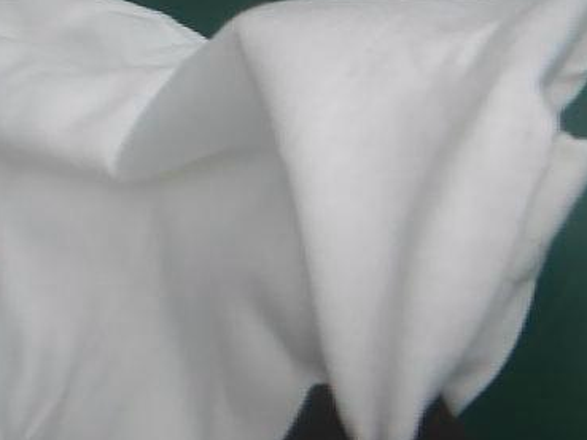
Q: How far from the camera would you say the point at column 560, row 416 is? Roughly is fine.
A: Approximately 228 millimetres
Q: From this vantage point, how far off is the point at column 578, row 362? Roughly is fine.
A: Approximately 229 millimetres
Q: how far away is the point at column 583, row 285 from the camera in this shot
Roughly is fine.
A: Approximately 233 millimetres
Q: Estimate the distance between the camera and the point at column 575, row 304. Roughly is fine.
A: Approximately 233 millimetres
Q: Depth of the point at column 579, row 99 from the viewer? Roughly is fine.
A: Approximately 243 millimetres
Q: distance the point at column 579, row 99 and the point at column 583, row 285
Roughly is fine.
A: Approximately 59 millimetres
Q: Length of the straight line joining the point at column 578, row 362 and the point at column 575, row 304? Roughly is fine.
A: Approximately 18 millimetres
